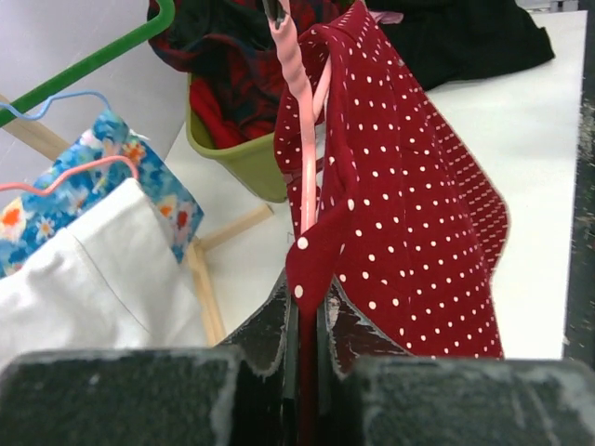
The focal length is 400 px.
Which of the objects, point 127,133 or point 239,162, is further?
point 239,162

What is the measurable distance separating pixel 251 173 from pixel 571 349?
1.448 feet

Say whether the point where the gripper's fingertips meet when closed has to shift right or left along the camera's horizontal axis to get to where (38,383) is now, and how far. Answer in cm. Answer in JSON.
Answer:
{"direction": "left", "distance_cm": 2.6}

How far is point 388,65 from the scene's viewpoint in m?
0.18

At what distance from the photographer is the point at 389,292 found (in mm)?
160

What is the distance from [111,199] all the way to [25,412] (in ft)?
1.10

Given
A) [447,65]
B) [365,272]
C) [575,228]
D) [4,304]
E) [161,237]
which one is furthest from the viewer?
[447,65]

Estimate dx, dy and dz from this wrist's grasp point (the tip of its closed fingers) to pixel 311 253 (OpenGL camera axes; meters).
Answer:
(-0.001, 0.011, 0.040)

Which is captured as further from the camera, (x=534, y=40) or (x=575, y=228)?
(x=534, y=40)

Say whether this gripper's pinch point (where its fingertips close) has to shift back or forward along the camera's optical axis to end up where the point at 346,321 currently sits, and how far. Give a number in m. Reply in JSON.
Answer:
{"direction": "back", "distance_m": 0.058}

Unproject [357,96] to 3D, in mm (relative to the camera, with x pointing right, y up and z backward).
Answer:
(25, 52, -163)

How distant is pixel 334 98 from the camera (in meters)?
0.15

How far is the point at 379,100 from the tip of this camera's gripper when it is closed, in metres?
0.08

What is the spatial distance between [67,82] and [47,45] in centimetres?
31.3

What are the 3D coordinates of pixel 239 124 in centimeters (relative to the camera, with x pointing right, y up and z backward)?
(-8.4, 14.4, -59.1)

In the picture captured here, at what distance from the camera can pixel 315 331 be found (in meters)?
0.09

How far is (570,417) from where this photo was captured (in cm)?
2.9

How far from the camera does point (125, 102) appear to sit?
0.72 m

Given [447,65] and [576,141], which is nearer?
[576,141]

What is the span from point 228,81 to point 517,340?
0.53 meters

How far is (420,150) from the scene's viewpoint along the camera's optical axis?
190 millimetres

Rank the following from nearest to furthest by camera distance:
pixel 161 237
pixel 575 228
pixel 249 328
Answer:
pixel 249 328 → pixel 161 237 → pixel 575 228

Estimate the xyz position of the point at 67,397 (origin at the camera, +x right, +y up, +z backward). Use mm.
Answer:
(-18, -14, -32)

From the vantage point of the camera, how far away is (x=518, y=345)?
441 mm

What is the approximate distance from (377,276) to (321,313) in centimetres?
6.4

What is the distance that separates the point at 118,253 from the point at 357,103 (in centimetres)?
26.2

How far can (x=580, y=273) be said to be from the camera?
45.4cm
